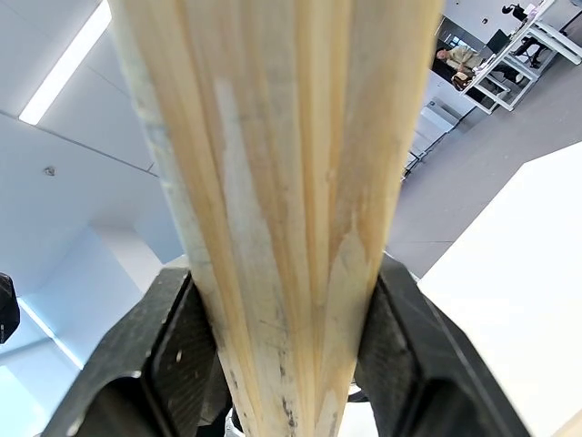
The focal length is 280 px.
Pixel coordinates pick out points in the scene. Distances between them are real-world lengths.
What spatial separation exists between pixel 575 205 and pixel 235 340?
520mm

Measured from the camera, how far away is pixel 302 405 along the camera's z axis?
84mm

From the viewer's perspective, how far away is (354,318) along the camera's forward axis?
6.9 centimetres

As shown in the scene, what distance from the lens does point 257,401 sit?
3.44 inches

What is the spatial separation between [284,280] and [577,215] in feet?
1.615

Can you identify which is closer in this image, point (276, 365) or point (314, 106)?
point (314, 106)

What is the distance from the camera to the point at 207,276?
0.065 meters

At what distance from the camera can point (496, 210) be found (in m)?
0.568

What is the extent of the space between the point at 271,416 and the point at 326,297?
5.3 cm

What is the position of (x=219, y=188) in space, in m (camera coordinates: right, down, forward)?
(-0.013, -0.009, 0.055)

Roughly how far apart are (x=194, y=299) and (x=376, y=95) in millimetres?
57

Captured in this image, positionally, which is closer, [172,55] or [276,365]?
[172,55]

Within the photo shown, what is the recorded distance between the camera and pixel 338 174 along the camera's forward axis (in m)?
0.053

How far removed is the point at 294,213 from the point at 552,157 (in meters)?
0.694

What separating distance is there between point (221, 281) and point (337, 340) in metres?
0.034

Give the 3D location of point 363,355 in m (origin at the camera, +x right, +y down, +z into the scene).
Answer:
(0.020, 0.032, 0.074)

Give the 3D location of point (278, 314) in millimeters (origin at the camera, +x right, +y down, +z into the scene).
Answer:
(-2, 19, 67)

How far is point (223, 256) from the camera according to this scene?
0.061m

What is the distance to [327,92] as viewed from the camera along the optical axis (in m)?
0.047

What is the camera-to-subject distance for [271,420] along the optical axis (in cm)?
9.9
